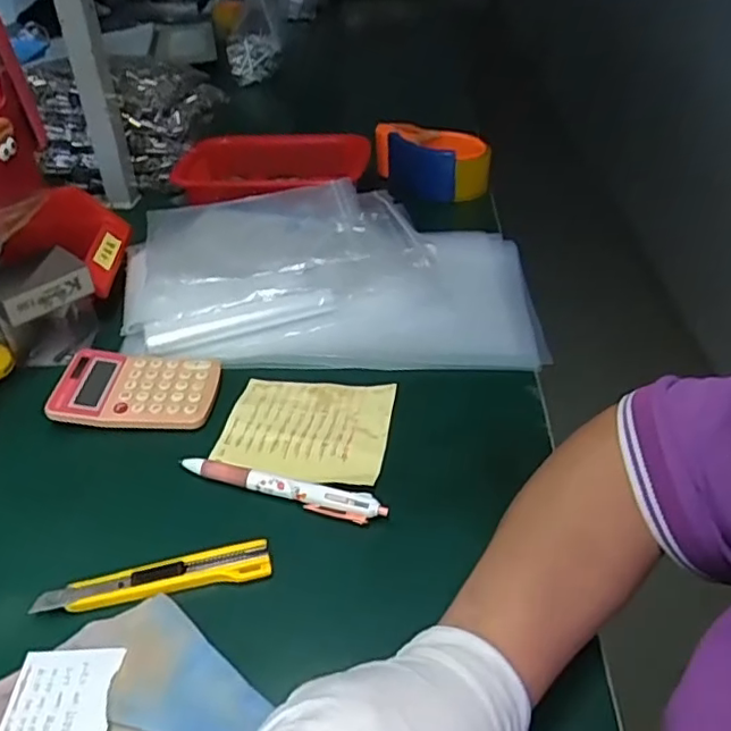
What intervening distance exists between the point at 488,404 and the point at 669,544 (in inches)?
6.77

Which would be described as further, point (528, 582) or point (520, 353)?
point (520, 353)

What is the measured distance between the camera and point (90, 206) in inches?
25.02

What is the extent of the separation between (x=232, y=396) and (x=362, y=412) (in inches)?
4.14

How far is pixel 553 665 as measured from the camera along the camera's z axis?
0.982 feet

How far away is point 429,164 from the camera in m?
0.758

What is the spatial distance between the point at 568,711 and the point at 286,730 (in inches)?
5.87

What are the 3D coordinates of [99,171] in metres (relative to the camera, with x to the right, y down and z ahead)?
(-0.322, -0.234, 0.791)

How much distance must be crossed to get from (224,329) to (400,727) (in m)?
0.382

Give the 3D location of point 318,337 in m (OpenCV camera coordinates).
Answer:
(-0.040, -0.024, 0.560)

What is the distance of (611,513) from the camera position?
1.156 feet

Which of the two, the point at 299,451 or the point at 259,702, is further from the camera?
the point at 299,451

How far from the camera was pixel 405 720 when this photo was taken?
233 millimetres

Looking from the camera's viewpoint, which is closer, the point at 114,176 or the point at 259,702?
the point at 259,702

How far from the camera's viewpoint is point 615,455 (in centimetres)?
37.9

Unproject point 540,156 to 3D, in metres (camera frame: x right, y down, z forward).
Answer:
(0.324, -0.386, 1.206)

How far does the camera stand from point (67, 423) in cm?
47.5

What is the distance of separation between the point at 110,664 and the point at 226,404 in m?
0.207

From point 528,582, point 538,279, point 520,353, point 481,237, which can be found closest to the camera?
point 528,582

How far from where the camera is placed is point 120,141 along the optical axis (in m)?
0.770

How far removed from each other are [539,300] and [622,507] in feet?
2.270

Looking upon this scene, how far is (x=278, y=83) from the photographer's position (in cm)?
135.4

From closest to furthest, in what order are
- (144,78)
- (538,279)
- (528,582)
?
1. (528,582)
2. (144,78)
3. (538,279)
